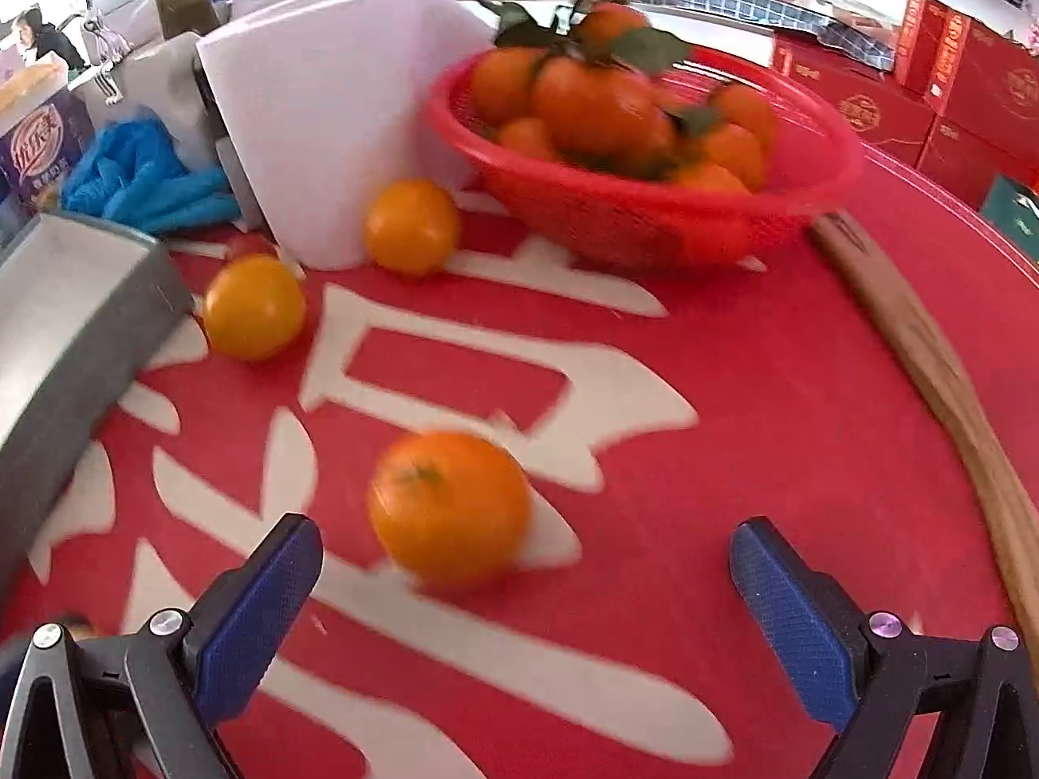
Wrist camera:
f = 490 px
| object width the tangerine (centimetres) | 3.5 |
